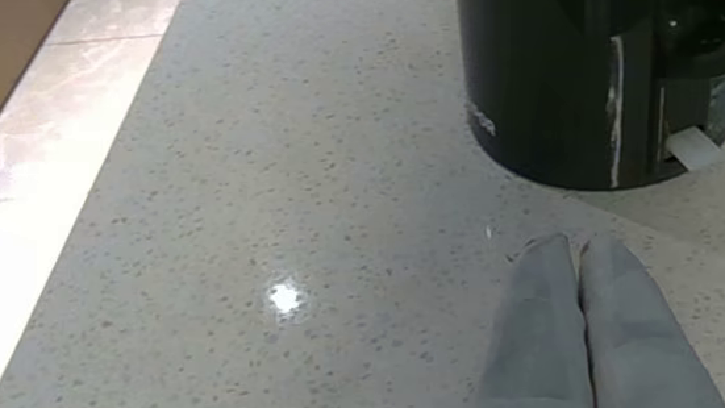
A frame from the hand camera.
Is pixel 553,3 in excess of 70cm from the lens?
No.

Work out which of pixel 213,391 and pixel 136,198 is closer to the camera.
pixel 213,391

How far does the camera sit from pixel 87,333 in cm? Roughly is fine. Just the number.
40

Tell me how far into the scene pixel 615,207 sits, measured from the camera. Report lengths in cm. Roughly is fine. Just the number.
39

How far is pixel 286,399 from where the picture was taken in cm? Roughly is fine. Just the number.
35

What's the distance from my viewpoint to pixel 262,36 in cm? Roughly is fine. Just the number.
56

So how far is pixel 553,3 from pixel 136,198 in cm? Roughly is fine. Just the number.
24

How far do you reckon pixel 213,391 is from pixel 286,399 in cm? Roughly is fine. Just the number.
3

